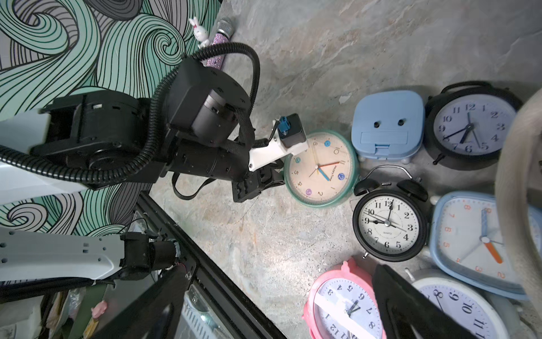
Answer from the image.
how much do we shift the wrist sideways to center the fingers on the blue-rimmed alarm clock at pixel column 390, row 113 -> Looks like 6.3 in right.
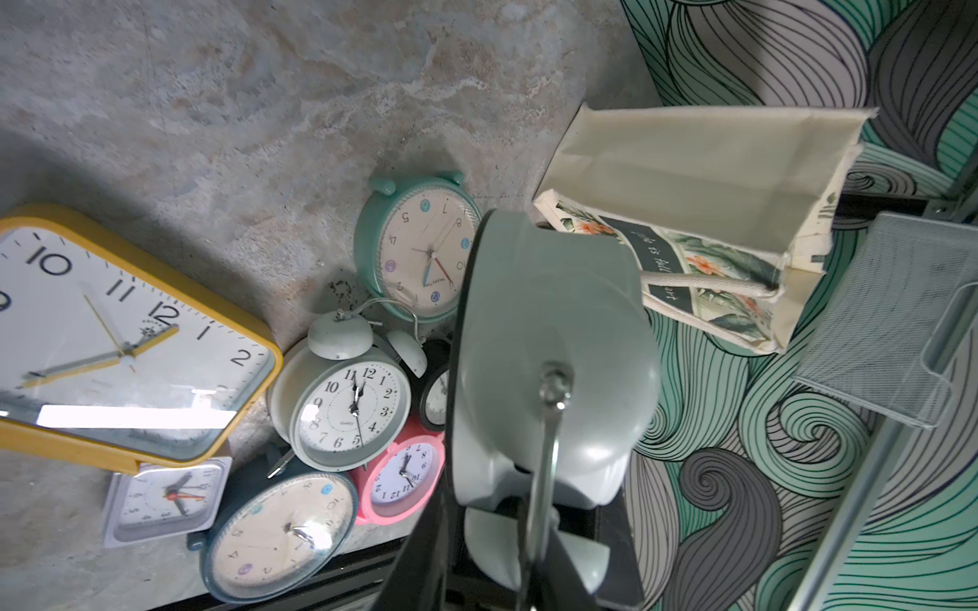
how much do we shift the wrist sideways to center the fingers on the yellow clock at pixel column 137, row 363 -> Looks like 8.2 in left.
